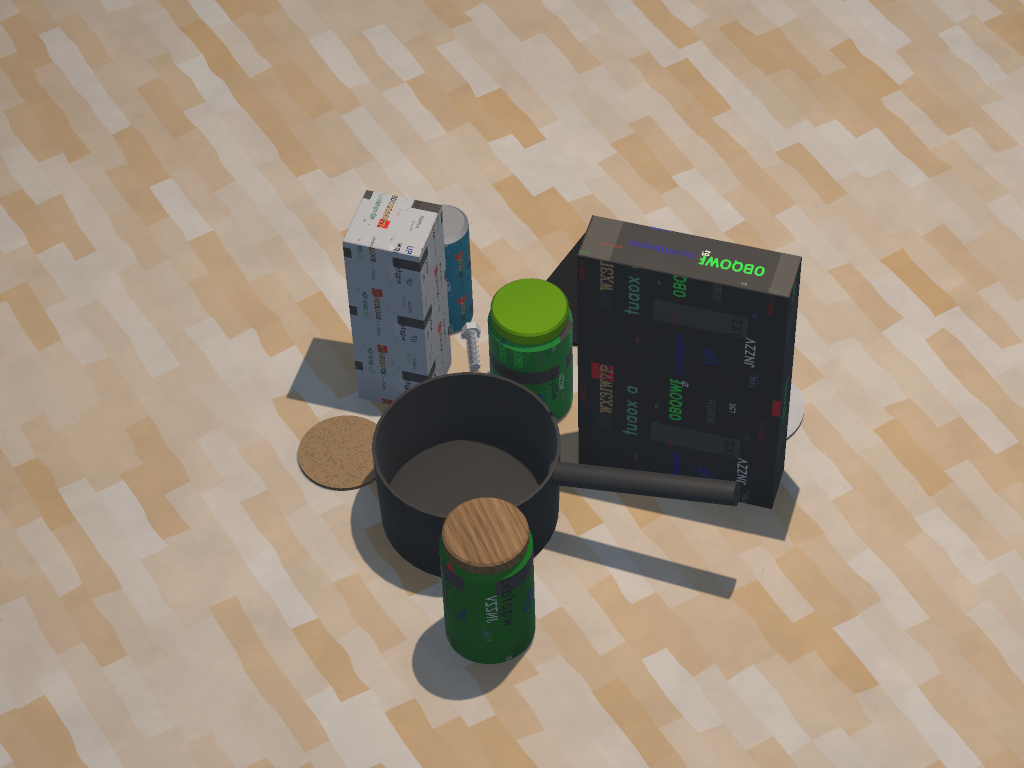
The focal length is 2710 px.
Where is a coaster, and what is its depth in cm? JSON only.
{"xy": [339, 453], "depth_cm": 254.8}
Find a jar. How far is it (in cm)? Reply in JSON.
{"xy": [487, 580], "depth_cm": 229.4}
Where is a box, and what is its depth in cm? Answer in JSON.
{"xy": [397, 294], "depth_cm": 246.1}
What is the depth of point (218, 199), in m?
2.772
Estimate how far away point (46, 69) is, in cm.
290.3
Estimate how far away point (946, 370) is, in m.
2.601
